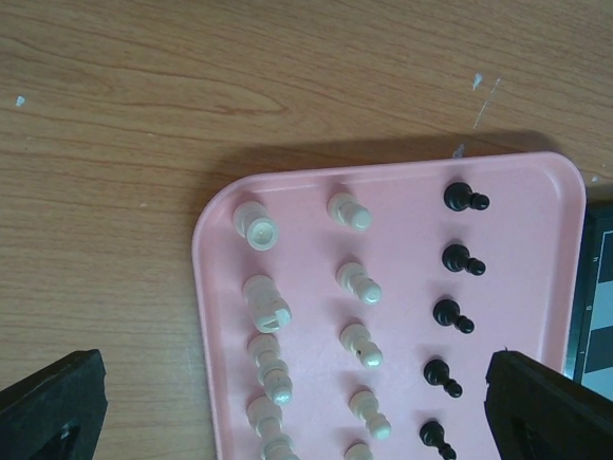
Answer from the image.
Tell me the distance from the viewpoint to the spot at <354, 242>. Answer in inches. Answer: 8.5
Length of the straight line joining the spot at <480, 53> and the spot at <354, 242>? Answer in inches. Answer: 4.6
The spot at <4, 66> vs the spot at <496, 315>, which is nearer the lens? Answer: spot at <4, 66>
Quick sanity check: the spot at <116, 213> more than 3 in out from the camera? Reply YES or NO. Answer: YES
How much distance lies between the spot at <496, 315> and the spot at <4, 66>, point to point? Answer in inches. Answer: 11.0
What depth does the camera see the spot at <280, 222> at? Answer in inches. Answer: 7.9
